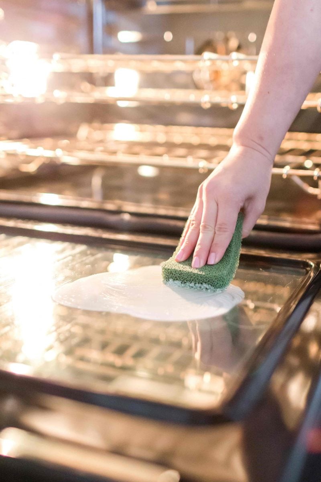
The span of the green sponge from edge to edge is 6.6 cm.
